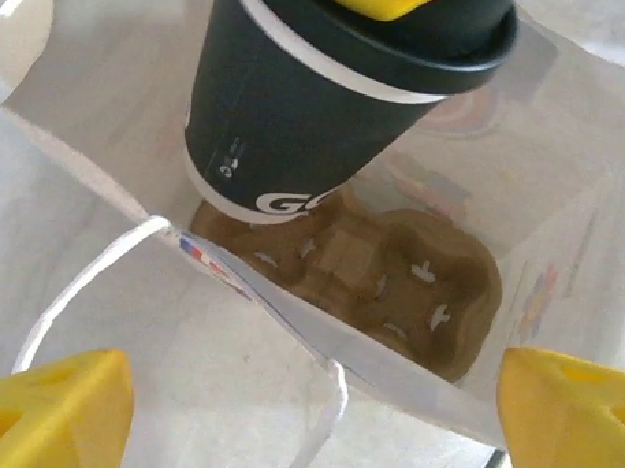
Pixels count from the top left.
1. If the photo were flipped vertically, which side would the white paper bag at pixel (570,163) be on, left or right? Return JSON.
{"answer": "right"}
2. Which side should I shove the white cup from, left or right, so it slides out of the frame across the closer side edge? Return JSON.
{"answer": "right"}
